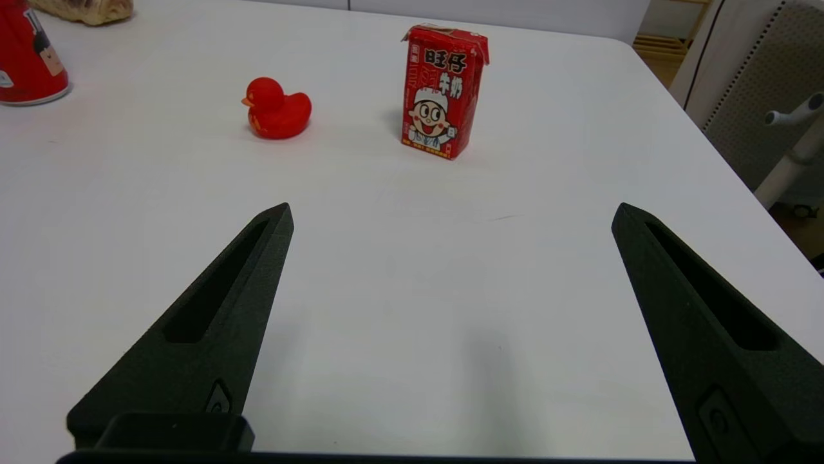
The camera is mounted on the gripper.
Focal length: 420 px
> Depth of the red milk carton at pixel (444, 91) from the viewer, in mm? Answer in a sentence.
The red milk carton at pixel (444, 91) is at a depth of 305 millimeters.
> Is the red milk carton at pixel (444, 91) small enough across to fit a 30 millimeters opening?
no
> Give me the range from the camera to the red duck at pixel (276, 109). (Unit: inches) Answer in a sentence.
The red duck at pixel (276, 109) sits 12.9 inches from the camera.
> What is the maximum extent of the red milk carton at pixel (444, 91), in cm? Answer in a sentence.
The longest measurement of the red milk carton at pixel (444, 91) is around 9.1 centimeters.
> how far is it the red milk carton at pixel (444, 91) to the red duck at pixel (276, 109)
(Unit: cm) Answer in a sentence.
distance from the red milk carton at pixel (444, 91) to the red duck at pixel (276, 109) is roughly 13.3 centimeters
